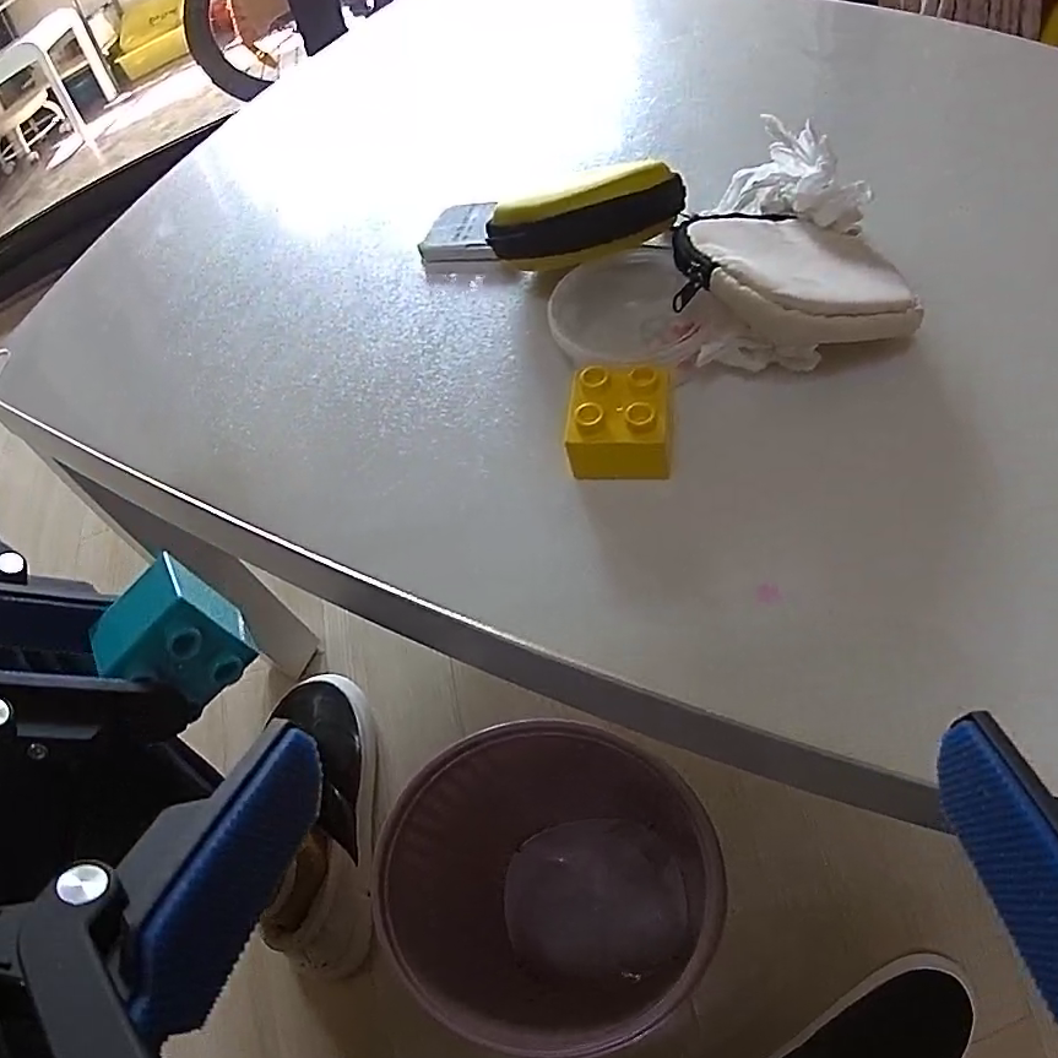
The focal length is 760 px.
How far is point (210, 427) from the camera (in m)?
0.288
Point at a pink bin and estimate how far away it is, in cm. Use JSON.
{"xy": [551, 875], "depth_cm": 57.4}
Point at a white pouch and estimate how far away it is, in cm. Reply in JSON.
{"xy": [803, 283], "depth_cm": 23.4}
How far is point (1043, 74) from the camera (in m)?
0.390
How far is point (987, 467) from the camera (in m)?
0.233
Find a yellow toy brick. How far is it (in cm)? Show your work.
Location: (619, 410)
Edges: (616, 367), (616, 477)
Span in the image = 477 − 367 = 110 px
Physical span ≈ 3.7 cm
Distance from the camera = focal length × physical span / span in the image = 760 × 3.7 / 110 = 25.6 cm
